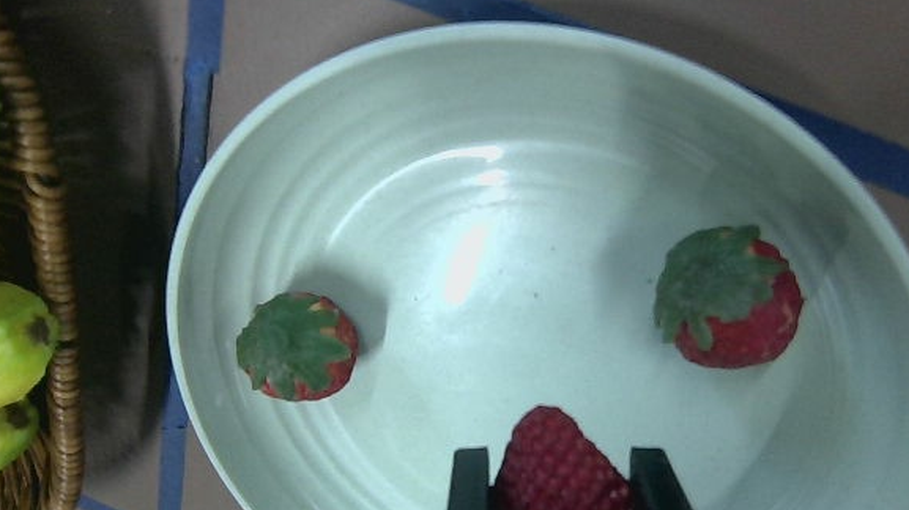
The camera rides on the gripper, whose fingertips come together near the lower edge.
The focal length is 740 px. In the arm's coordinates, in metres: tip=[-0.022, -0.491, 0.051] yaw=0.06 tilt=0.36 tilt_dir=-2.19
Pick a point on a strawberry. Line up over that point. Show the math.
Strawberry: pixel (561, 498)
Going straight down, the gripper lands at: (560, 490)
Error right in the image ~ 0.004 m
Error up in the image ~ 0.013 m
Image right, in the arm's axes = (cos(yaw), sin(yaw)) = (cos(0.06), sin(0.06)) = (0.998, 0.060)
Image up, in the arm's axes = (-sin(yaw), cos(yaw)) = (-0.060, 0.998)
Move = error right * image right + error up * image up = 0.004 * (0.998, 0.060) + 0.013 * (-0.060, 0.998) = (0.003, 0.013) m
Target = tip + move = (-0.022, -0.491) + (0.003, 0.013) = (-0.019, -0.478) m
Distance to move = sqrt(0.003**2 + 0.013**2) = 0.013 m
Lined up already (within 0.02 m)? 0.013 < 0.02, so yes
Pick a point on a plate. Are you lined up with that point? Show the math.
Plate: pixel (487, 186)
Going straight down, the gripper lands at: (560, 490)
Error right in the image ~ -0.026 m
Error up in the image ~ 0.053 m
Image right, in the arm's axes = (cos(yaw), sin(yaw)) = (cos(0.06), sin(0.06)) = (0.998, 0.060)
Image up, in the arm's axes = (-sin(yaw), cos(yaw)) = (-0.060, 0.998)
Move = error right * image right + error up * image up = -0.026 * (0.998, 0.060) + 0.053 * (-0.060, 0.998) = (-0.029, 0.051) m
Target = tip + move = (-0.022, -0.491) + (-0.029, 0.051) = (-0.051, -0.440) m
Distance to move = sqrt((-0.029)**2 + 0.051**2) = 0.059 m
Lined up (within 0.02 m)? 0.059 >= 0.02, so no
